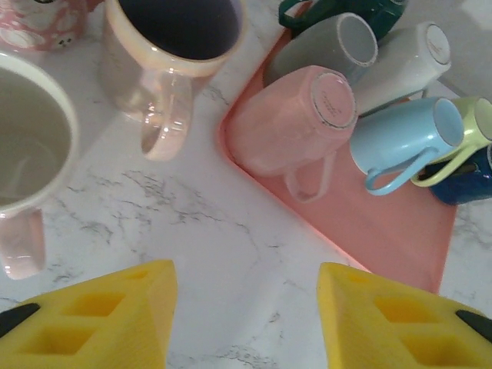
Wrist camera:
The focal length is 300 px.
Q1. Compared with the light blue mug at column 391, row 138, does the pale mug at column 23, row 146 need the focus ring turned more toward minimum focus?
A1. yes

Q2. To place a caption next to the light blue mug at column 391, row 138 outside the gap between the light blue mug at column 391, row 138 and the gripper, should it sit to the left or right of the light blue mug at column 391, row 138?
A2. right

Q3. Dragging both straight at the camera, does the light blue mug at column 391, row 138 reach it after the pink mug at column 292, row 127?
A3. yes

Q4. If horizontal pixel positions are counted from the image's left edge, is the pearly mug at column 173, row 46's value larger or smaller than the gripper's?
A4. smaller

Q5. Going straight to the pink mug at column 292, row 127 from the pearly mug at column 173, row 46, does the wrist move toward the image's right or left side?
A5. right

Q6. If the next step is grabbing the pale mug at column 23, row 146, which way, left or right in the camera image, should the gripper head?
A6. left

